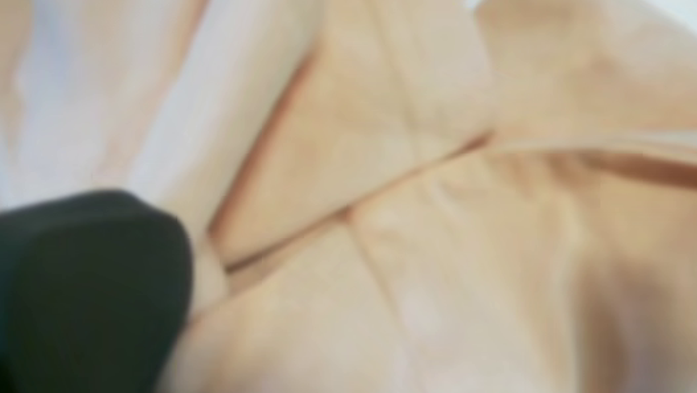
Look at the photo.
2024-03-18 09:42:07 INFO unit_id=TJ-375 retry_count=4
Operator: At what distance from the camera does the point at 431,316 appear, in inches?
Robot: ~5.0 inches
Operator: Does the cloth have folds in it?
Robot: Yes, it does.
Operator: What's the depth to the spot at 372,110, in inches?
Robot: ~5.4 inches
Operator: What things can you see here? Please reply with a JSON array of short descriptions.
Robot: ["peach-tan folded fabric", "dark rounded object"]
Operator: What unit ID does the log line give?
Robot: TJ-375
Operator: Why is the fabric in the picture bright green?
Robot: It isn't green; it's a peachy tan.
Operator: Is the spot at 525,256 less than 12 inches from the camera? True or false?
Robot: True
Operator: distance camera the spot at 364,295
Measure in inches.
Robot: ~5.1 inches
